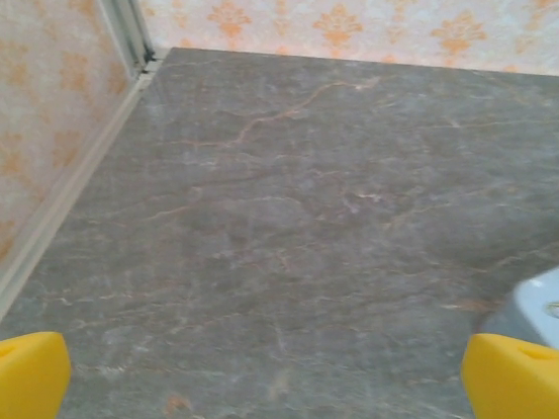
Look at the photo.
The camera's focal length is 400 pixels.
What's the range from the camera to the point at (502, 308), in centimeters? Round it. 27 cm
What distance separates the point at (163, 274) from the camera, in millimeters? 346 mm
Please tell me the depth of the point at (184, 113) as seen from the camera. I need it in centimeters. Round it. 47 cm
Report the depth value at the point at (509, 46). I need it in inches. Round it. 18 in
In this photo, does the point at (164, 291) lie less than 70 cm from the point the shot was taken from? yes
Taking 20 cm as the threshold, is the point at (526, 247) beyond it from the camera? yes
